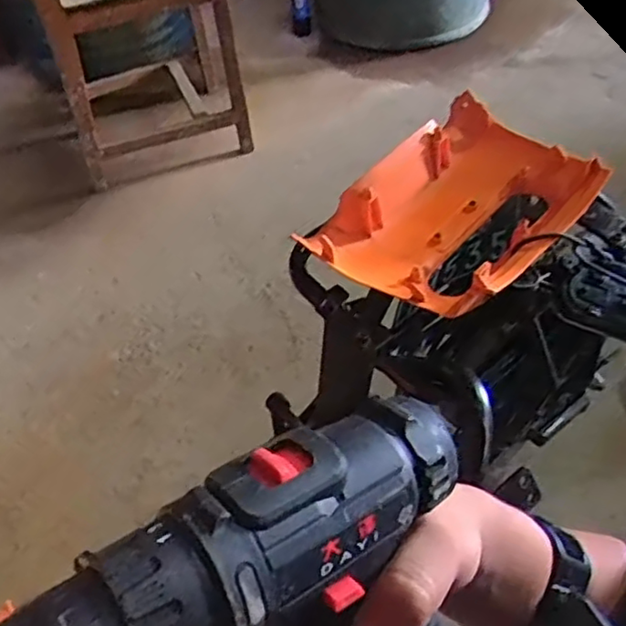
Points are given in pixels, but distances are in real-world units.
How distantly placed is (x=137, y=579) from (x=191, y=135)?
1690 mm

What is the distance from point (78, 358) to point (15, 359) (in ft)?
0.520

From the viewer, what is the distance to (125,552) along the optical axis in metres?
0.201

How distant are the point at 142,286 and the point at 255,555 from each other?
138.1 cm

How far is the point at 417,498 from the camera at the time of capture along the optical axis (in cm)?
24.4

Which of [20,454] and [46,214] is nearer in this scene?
[20,454]

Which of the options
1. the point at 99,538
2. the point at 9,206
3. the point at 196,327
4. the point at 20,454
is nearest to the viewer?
the point at 99,538

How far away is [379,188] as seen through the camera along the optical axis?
0.599 meters

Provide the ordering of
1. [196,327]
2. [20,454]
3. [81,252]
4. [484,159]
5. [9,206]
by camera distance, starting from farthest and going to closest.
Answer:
[9,206] > [81,252] > [196,327] > [20,454] > [484,159]

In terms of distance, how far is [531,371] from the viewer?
596mm

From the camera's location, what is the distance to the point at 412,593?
24.7cm

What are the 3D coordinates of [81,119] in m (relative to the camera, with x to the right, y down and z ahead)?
(-0.560, -0.467, 1.599)

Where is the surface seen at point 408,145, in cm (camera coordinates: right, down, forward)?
(8.9, -15.6, 61.8)

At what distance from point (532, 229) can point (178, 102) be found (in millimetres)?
1785

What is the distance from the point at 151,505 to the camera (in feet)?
3.661

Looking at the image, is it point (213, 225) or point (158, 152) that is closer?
point (213, 225)

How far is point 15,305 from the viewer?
1512mm

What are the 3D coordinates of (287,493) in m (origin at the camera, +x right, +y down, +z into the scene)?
(-0.008, 0.059, 0.217)

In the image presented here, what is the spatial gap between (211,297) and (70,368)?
1.091ft

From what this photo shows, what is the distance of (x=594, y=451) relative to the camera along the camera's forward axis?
1.085 meters

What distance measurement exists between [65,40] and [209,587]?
156.4 centimetres

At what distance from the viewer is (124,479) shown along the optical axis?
1178 millimetres

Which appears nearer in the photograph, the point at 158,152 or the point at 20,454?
the point at 20,454
